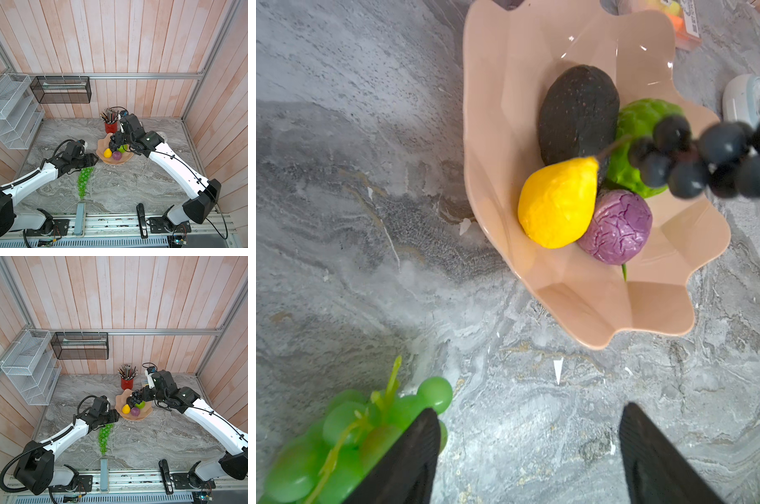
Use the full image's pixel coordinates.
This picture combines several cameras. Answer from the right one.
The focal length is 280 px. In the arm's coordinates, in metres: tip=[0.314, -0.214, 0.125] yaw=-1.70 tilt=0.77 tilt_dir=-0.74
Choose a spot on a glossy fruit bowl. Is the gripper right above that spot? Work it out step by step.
Glossy fruit bowl: pixel (518, 87)
Where the gripper would land: (446, 362)
Gap right in the picture ≈ 0.037 m
Gap up in the picture ≈ 0.181 m
Picture right, in the arm's axes = (cos(yaw), sin(yaw)) = (cos(-1.70), sin(-1.70)) = (-0.129, -0.992)
Picture up, in the arm's axes = (-sin(yaw), cos(yaw)) = (0.992, -0.129)
Move = gap right × picture right + gap up × picture up = 0.037 × (-0.129, -0.992) + 0.181 × (0.992, -0.129) = (0.175, -0.060) m
New position = tip + move = (0.314, -0.214) + (0.175, -0.060) = (0.489, -0.274) m
Distance to move = √(0.175² + (-0.060)²) = 0.185 m
Lined up (within 0.02 m)? 0.185 ≥ 0.02, so no
